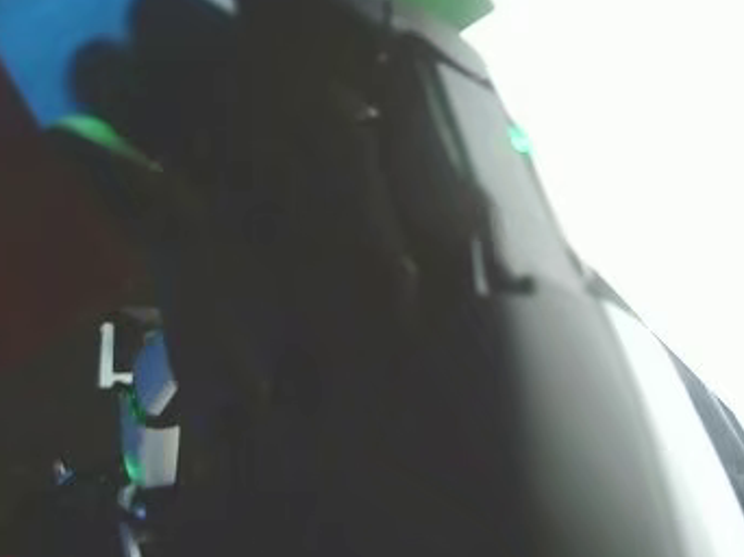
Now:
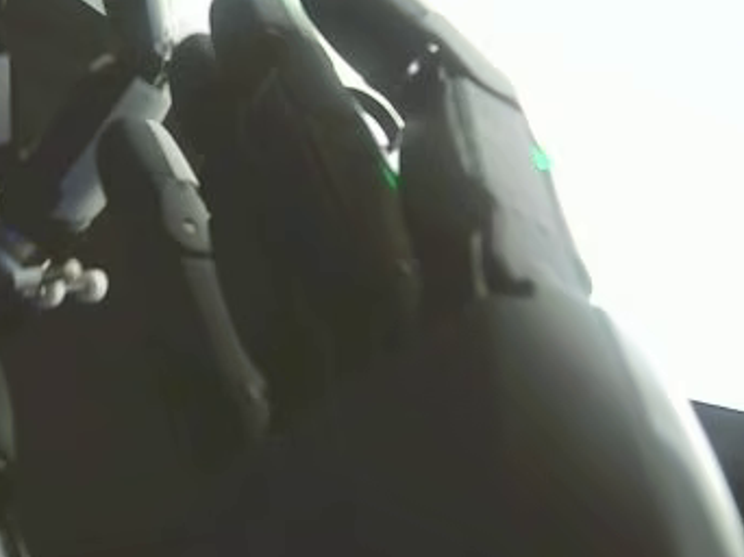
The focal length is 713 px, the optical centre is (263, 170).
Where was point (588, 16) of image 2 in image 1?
out of view
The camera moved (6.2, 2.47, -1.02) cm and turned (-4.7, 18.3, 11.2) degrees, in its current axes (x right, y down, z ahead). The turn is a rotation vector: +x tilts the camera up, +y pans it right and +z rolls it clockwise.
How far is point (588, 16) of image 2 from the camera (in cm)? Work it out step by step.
In image 1: out of view, so can't triangulate
Depth ≈ 46.3 cm
